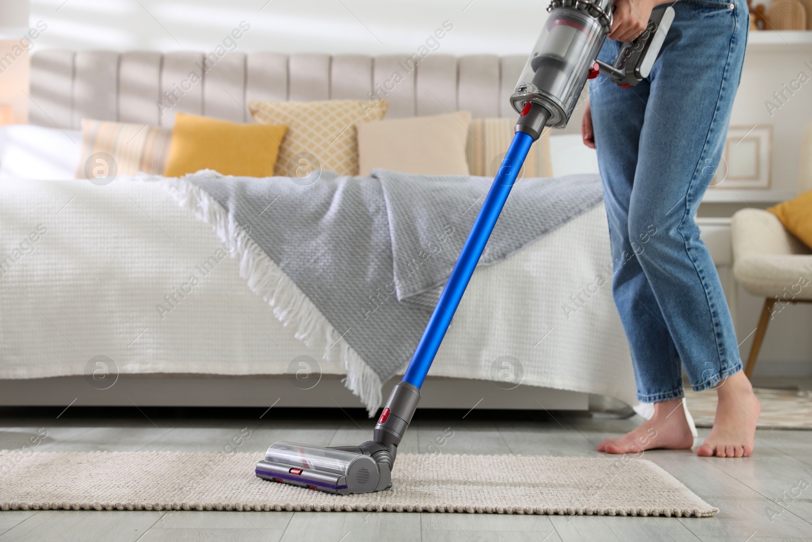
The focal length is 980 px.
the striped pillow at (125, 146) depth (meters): 3.69
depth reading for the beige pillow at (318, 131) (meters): 3.70
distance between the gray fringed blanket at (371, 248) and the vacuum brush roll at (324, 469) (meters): 0.74
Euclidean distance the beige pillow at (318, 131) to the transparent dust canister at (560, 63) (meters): 2.02
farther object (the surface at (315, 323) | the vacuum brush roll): surface at (315, 323)
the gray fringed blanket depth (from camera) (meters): 2.35
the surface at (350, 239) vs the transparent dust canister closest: transparent dust canister
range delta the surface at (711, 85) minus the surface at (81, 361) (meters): -0.32
